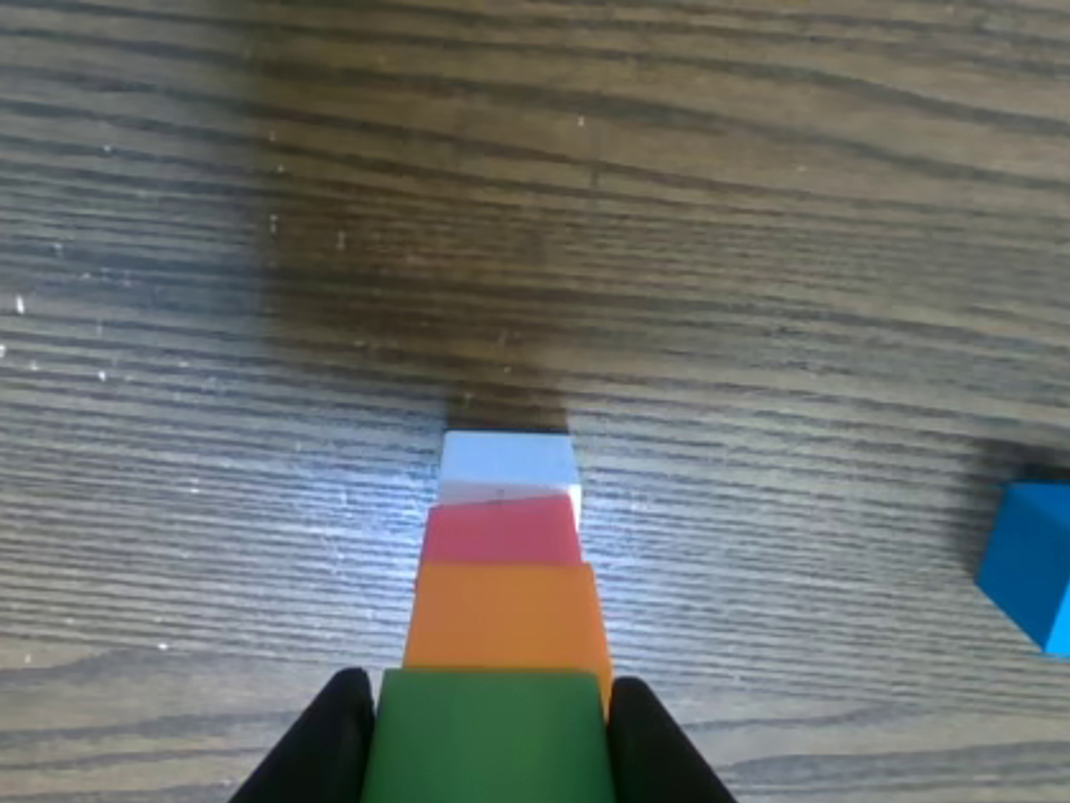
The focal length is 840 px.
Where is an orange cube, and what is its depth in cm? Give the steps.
Location: (510, 615)
Edge pixels: (416, 604), (604, 637)
Apparent size = sqrt((604 - 416)^2 + (637 - 604)^2) = 191 px
Physical size: about 2.6 cm
Depth = focal length * physical size / apparent size = 840 * 2.6 / 191 = 11.4 cm
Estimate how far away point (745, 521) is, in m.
0.180
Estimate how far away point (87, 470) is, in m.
0.177
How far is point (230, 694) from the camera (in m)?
0.199
